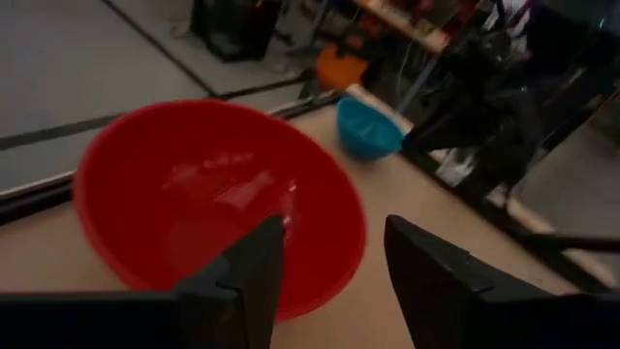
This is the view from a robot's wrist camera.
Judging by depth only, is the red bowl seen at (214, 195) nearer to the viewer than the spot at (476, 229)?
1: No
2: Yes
2
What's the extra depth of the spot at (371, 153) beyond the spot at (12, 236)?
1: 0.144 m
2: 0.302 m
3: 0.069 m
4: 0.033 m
2
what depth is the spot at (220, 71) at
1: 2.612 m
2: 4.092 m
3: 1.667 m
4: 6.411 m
1
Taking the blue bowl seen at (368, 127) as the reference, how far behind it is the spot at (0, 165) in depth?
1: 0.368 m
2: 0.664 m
2
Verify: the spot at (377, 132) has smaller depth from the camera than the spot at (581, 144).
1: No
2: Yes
2
